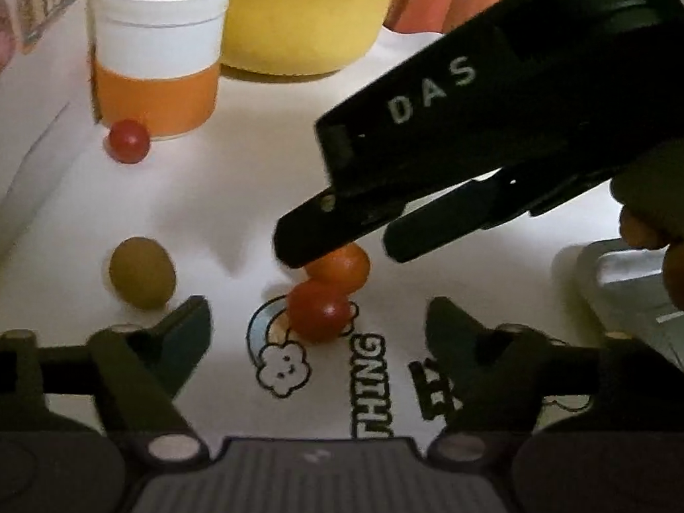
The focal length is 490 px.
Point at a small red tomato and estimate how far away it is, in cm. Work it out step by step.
Pixel: (319, 308)
Edges: (287, 311), (350, 311)
Size in the image = 350 - 287 = 63 px
Physical size ≈ 2.4 cm
Depth = focal length * physical size / size in the image = 490 * 2.4 / 63 = 18.7 cm
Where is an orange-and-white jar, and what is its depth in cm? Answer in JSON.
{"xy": [161, 3], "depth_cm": 23.5}
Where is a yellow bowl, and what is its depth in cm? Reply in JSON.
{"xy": [293, 21], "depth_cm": 32.3}
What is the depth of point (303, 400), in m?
0.169
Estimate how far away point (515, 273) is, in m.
0.242
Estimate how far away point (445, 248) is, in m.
0.251
